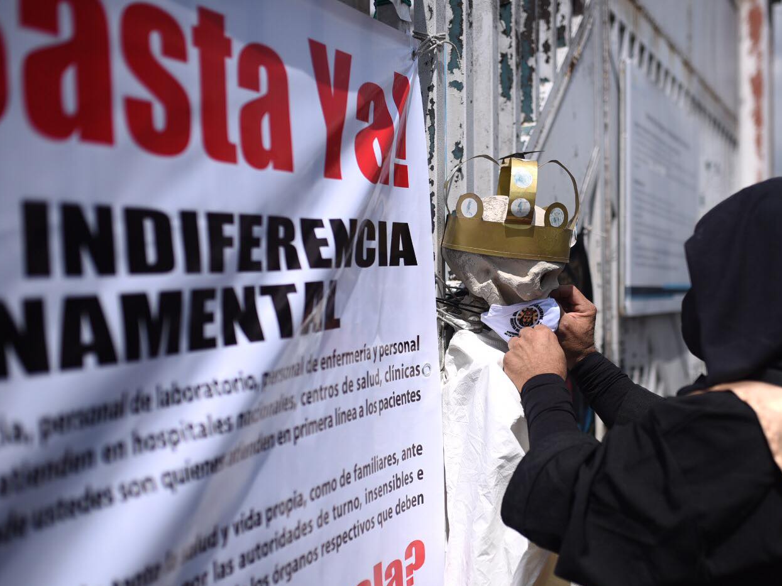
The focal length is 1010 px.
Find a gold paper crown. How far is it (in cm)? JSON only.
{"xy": [515, 220], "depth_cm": 156.4}
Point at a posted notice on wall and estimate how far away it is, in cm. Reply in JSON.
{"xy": [657, 196], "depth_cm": 328.7}
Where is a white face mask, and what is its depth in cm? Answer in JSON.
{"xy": [522, 316], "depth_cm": 157.7}
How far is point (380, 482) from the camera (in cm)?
140.2
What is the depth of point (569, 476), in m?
1.212
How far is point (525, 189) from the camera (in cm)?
155.9
